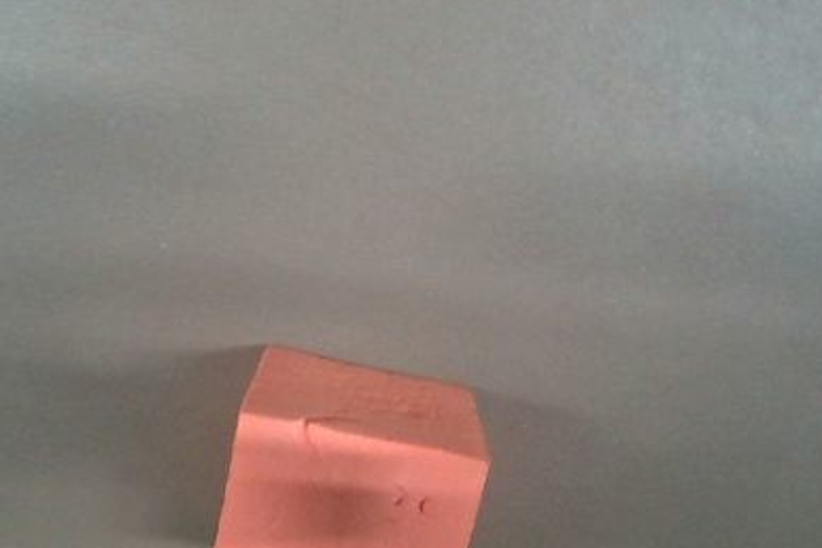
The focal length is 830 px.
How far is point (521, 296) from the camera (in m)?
0.242
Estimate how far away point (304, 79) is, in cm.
22.7
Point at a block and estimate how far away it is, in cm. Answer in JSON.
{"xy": [357, 476], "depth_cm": 19.7}
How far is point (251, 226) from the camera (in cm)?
23.7
